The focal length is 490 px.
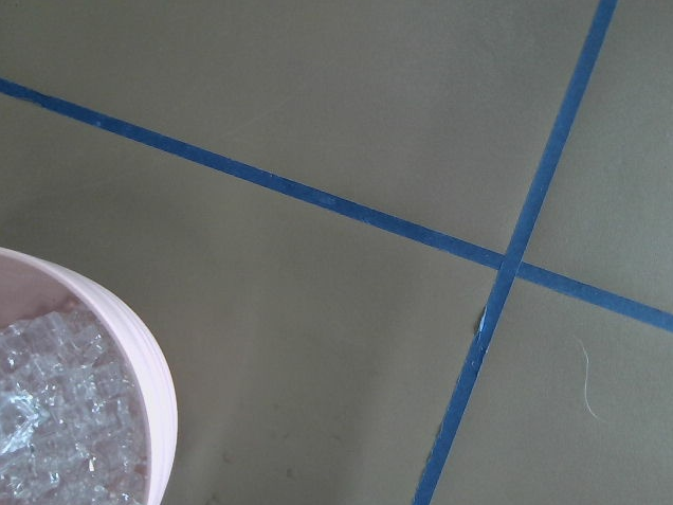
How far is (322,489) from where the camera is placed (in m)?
0.311

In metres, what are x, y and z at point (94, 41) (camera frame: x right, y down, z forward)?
(-0.167, -0.146, 0.337)

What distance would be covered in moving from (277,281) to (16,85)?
0.233 m

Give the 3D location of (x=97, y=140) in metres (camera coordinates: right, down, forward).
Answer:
(-0.163, -0.077, 0.335)

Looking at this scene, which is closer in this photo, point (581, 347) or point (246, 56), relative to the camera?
point (581, 347)

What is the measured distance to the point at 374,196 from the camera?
312 mm

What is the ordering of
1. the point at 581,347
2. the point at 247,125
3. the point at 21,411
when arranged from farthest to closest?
the point at 247,125
the point at 581,347
the point at 21,411

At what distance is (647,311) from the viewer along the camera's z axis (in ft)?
0.957

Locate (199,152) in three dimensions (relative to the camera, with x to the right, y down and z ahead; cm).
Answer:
(-9.1, -6.6, 32.6)

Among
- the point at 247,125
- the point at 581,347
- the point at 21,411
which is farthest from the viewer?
the point at 247,125

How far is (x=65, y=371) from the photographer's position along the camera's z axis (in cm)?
28.2

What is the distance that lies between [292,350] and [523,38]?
245mm

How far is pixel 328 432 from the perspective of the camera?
312mm

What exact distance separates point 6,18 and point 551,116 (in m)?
0.379

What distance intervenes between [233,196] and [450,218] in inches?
5.56

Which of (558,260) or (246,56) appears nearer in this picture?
(558,260)

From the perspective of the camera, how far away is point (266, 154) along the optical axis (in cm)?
32.1

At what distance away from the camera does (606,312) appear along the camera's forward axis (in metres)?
0.294

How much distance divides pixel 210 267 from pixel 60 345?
0.320 feet

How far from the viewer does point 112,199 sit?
333 mm

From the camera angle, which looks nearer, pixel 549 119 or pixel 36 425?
pixel 36 425

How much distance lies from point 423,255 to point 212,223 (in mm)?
140

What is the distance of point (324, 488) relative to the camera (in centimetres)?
31.1
